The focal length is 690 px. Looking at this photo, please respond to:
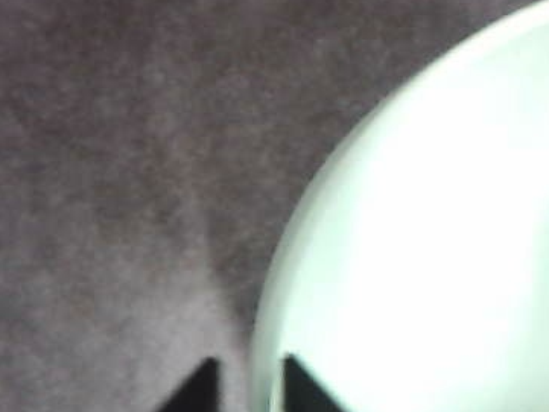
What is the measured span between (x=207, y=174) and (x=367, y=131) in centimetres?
5.4

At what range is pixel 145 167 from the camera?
5.93 inches

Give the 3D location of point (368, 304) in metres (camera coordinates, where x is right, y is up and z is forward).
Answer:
(0.020, -0.021, 0.145)

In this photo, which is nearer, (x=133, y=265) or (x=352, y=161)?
(x=352, y=161)

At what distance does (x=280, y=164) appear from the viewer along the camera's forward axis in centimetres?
15.7

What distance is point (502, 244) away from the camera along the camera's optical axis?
155 millimetres

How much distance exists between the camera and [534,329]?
6.29 inches

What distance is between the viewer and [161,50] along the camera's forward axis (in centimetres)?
14.8

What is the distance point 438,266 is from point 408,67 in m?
0.047

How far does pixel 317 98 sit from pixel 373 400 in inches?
2.66

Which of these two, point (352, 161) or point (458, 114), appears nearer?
point (352, 161)

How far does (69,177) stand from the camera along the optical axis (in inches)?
5.80

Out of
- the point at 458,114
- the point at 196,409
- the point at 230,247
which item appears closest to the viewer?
the point at 196,409

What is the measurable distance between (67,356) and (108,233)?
29 millimetres

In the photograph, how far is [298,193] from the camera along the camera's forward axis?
0.159 m

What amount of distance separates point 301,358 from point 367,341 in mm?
18

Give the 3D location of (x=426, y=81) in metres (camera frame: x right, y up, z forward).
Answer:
(0.024, 0.020, 0.110)

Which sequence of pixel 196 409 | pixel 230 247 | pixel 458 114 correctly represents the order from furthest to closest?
1. pixel 230 247
2. pixel 458 114
3. pixel 196 409

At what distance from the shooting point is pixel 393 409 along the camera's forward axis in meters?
0.150

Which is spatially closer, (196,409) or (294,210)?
(196,409)

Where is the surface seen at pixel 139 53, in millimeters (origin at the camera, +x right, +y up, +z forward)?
(-29, 33, 148)

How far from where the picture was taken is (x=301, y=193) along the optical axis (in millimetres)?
159
